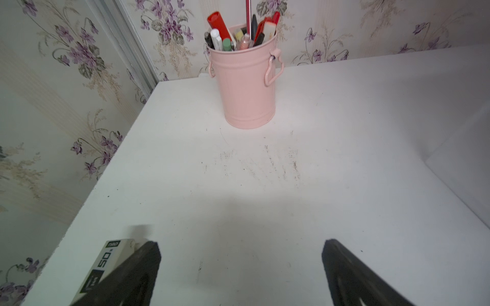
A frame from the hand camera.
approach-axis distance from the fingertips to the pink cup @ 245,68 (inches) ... 6.8
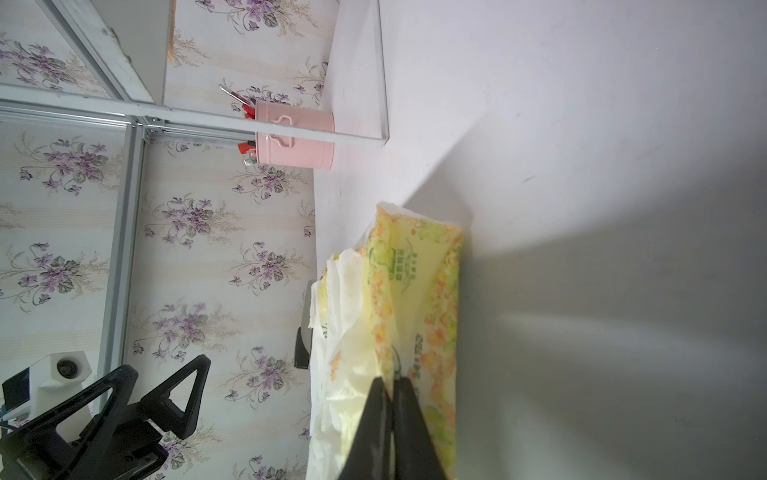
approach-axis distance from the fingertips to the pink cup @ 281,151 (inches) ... 14.8
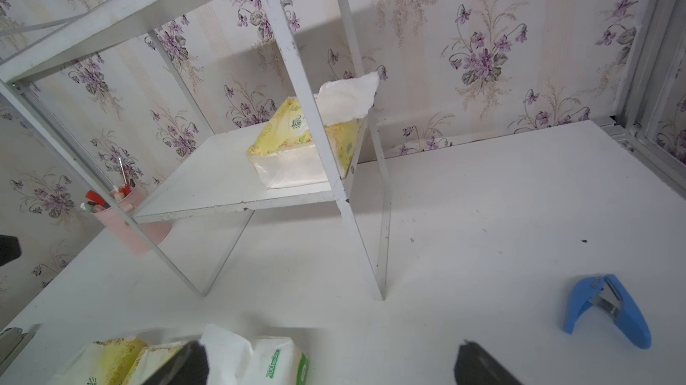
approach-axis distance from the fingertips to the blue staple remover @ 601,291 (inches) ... 5.1
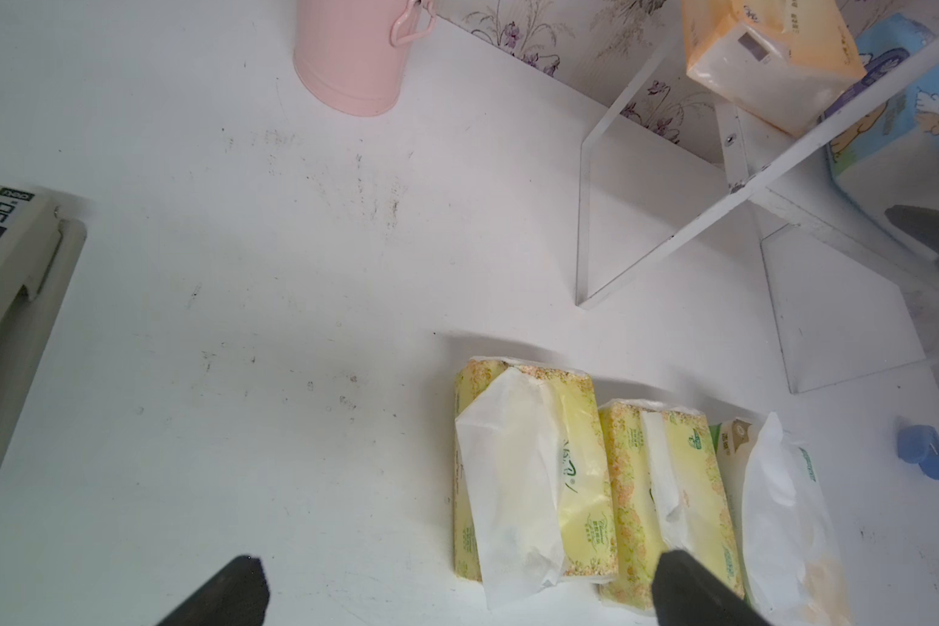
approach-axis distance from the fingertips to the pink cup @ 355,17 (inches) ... 11.3
